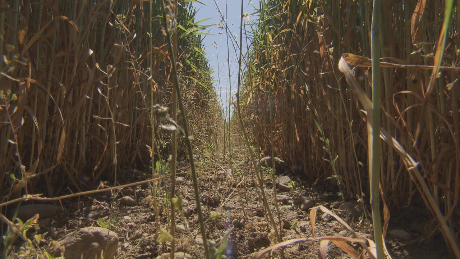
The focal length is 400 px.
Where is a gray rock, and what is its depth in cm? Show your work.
Location: (35, 210)
Endpoints: (9, 213), (60, 208)
Apparent span = √((60 - 9)² + (213 - 208)²) = 51 px
Real span ≈ 8.1 cm
Distance from the camera = focal length × real span / apparent span = 400 × 8.1 / 51 = 63.5 cm
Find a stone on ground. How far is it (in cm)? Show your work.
Location: (175, 255)
Endpoints: (156, 257), (191, 255)
Apparent span = √((191 - 156)² + (257 - 255)²) = 35 px
Real span ≈ 4.7 cm
Distance from the camera = focal length × real span / apparent span = 400 × 4.7 / 35 = 53.7 cm
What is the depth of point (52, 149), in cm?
66.1
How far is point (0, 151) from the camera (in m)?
0.559
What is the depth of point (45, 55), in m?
0.648
